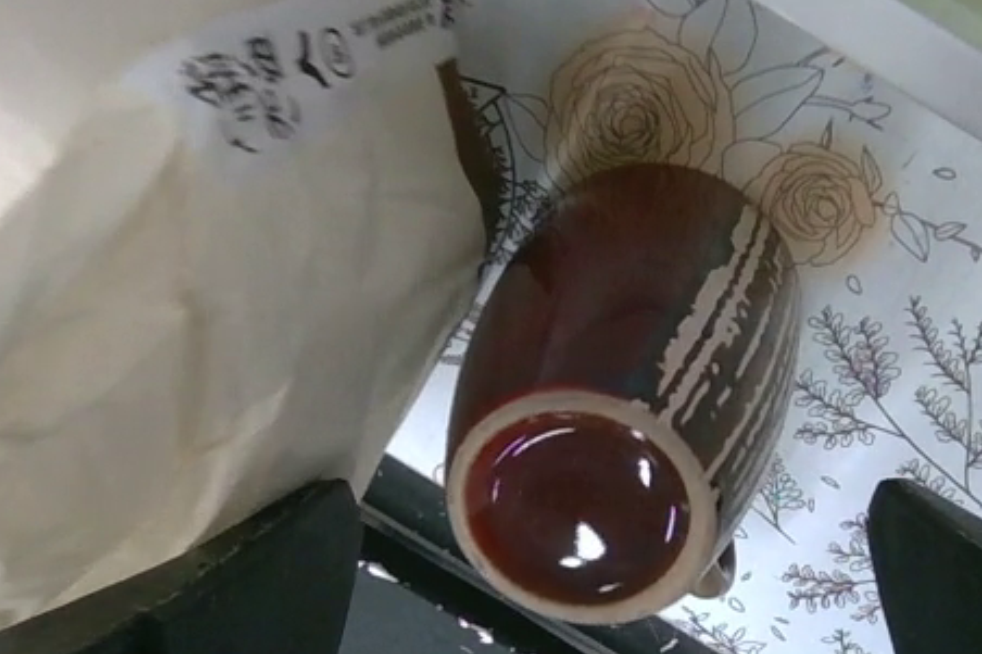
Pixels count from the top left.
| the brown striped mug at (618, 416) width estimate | 5 centimeters |
